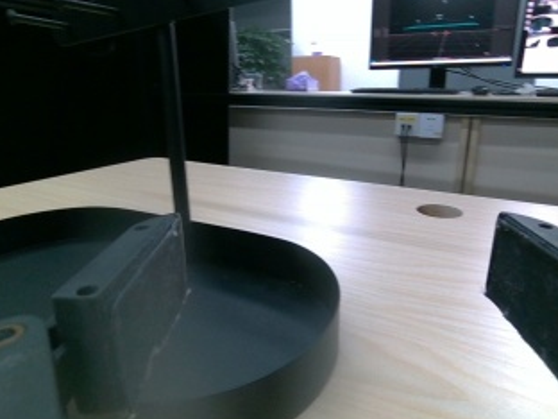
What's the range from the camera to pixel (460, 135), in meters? 1.309
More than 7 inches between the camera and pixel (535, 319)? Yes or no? No
